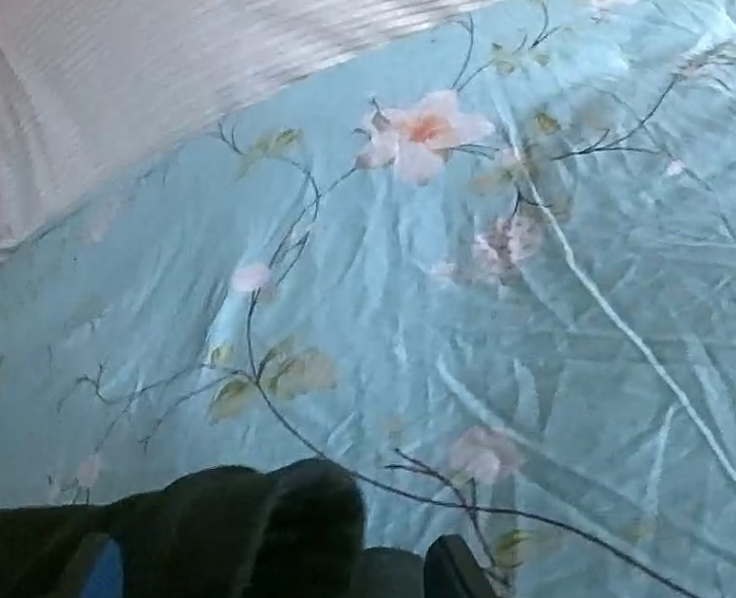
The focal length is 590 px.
1. Judge whether the surface at (443, 254) lies more than 10 cm away from the camera.
yes
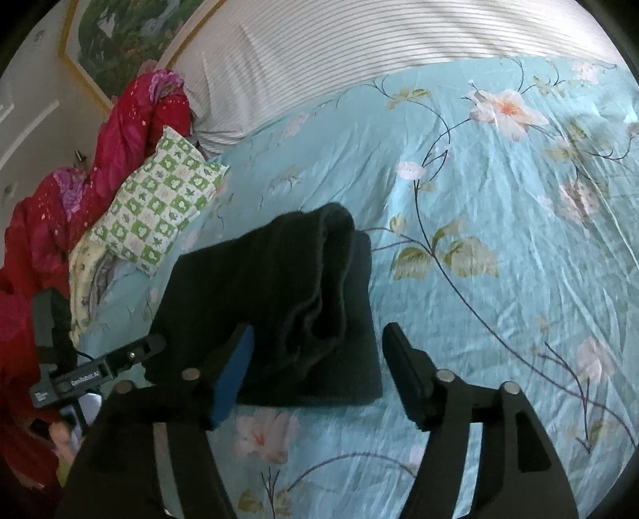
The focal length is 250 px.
2. Judge whether the surface at (507, 280) lies more than 30 cm away from the camera.
no
